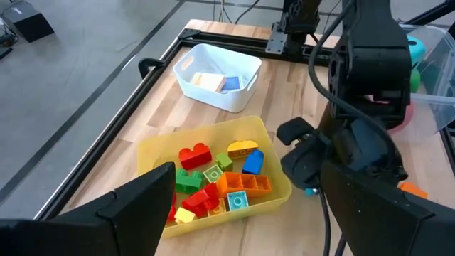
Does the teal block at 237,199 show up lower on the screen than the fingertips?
Yes.

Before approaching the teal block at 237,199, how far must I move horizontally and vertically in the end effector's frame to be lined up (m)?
The gripper should go 0.003 m right and 0.193 m down.

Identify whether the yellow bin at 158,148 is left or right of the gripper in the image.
Should be left.

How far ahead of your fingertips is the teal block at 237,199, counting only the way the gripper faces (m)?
0.236 m more.

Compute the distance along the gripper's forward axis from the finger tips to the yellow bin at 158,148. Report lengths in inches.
Roughly 13.5 in ahead of the tips.

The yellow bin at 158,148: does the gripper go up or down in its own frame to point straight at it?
You'd move down.

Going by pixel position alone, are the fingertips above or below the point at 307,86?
In the picture, the fingertips are below the point at 307,86.

